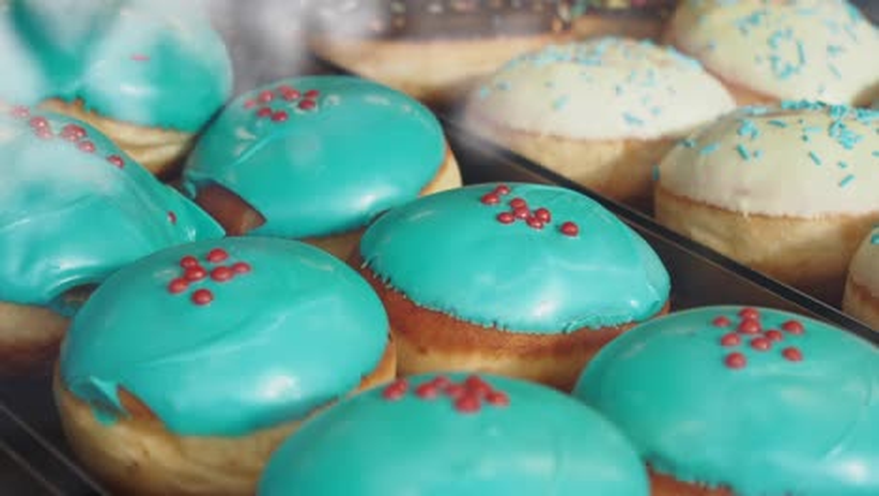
Q1. Which sits in front relative to the camera, the white glazed donut @ [598, 109] or the donut @ [509, 279]?
A1. donut

Q2. Which sits in front relative to the camera, point [746, 339] or point [722, 40]?
A2. point [746, 339]

Q3. Which sits in front relative to the camera, the turquoise icing @ [226, 339] or point [513, 106]?
A3. turquoise icing @ [226, 339]

Q4. How much distance separates the camera from point [275, 25] in metres? Just the number.
A4. 0.685

Q5. Estimate how far the white glazed donut @ [598, 109] lies from the donut @ [509, 279] in the physical scene. In metres, please. Just the number.
A5. 0.150

Q6. How far would I have to move to get from the turquoise icing @ [226, 339] to point [513, 106] in a straight line in metres? Just the number.
A6. 0.214

